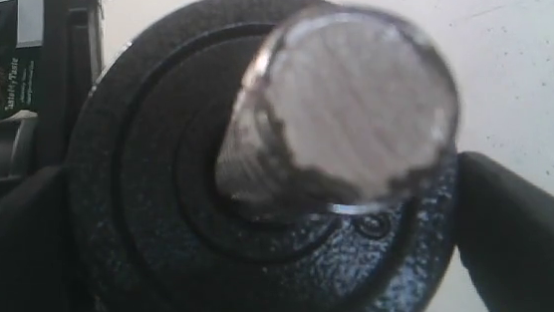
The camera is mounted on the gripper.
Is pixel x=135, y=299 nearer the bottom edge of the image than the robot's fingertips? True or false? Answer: true
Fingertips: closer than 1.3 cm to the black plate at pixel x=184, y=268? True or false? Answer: false
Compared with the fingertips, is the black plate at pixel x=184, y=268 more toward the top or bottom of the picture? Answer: bottom
